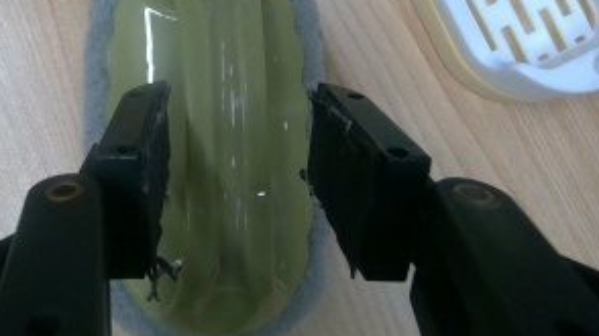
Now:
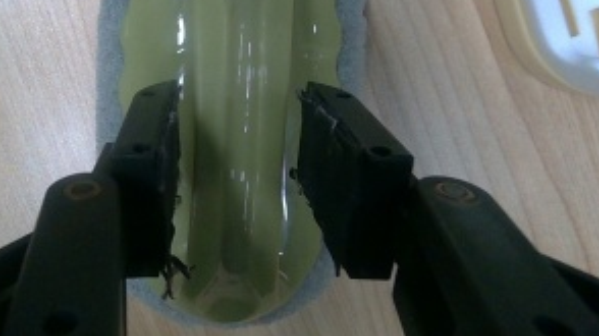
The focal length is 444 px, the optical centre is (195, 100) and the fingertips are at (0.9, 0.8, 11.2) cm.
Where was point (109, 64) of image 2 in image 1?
[94, 90]
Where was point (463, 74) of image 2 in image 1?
[411, 92]
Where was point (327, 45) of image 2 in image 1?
[291, 59]
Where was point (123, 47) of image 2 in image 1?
[108, 74]
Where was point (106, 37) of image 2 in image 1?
[92, 66]
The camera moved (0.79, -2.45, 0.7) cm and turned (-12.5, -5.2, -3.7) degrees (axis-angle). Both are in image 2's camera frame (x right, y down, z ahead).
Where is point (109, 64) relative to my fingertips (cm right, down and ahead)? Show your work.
Same point in image 1: (94, 90)
Lens distortion: small
Corrected for the turn = (94, 90) rotated by (12.5, 5.2, 3.7) degrees = (137, -13)
Parallax in y = -13 - 64 = -77 px
Pixels from centre = -13 - 100 = -113 px
Depth = (focal length * move down - pixels from centre * move ahead) / parallax = (444 * (-2.45) - (-113) * 0.7) / (-77) = (-1087.8 - (-79.1)) / (-77) = -1008.7 / (-77) = 13.1 cm
Right of the camera = (x - centre x) * depth / focal length = (109 - 195) * 13.1 / 444 = -2.5 cm
Down from the camera = (y - centre y) * depth / focal length = (64 - 100) * 13.1 / 444 = -1.1 cm
Offset = (right, down, depth) - fingertips = (-2.5, -1.1, 13.1) - (0.9, 0.8, 11.2) = (-3.4, -1.9, 1.9) cm
Between the fingers? no
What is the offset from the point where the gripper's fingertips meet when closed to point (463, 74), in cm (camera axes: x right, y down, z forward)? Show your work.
Same point in image 1: (411, 92)
Lens distortion: small
Corrected for the turn = (411, 92) rotated by (12.5, 5.2, 3.7) degrees = (473, 7)
Parallax in y = 7 - 74 = -67 px
Pixels from centre = 7 - 100 = -93 px
Depth = (focal length * move down - pixels from centre * move ahead) / parallax = (444 * (-2.45) - (-93) * 0.7) / (-67) = (-1087.8 - (-65.1)) / (-67) = -1022.7 / (-67) = 15.3 cm
Right of the camera = (x - centre x) * depth / focal length = (463 - 195) * 15.3 / 444 = 9.2 cm
Down from the camera = (y - centre y) * depth / focal length = (74 - 100) * 15.3 / 444 = -0.9 cm
Offset = (right, down, depth) - fingertips = (9.2, -0.9, 15.3) - (0.9, 0.8, 11.2) = (8.3, -1.7, 4.1) cm
Between the fingers? no
